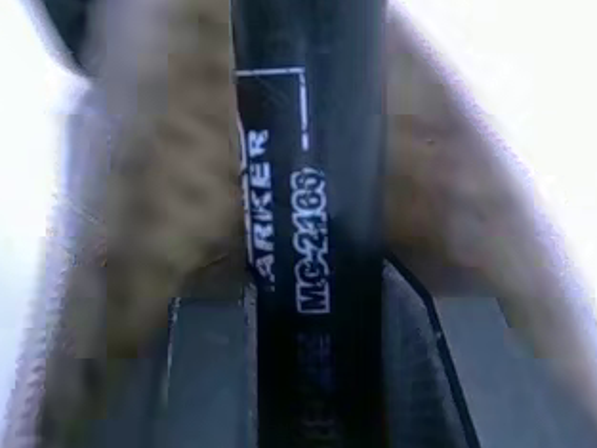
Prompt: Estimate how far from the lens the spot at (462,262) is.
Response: 92 millimetres.

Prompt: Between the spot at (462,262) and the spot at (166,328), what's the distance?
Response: 37 millimetres.

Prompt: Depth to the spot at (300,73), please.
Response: 85 millimetres.

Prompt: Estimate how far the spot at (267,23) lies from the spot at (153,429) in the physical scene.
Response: 46 millimetres.

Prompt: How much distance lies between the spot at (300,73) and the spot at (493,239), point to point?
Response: 32 millimetres.

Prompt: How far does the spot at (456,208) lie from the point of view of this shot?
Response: 97 millimetres.

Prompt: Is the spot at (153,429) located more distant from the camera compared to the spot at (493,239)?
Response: No.

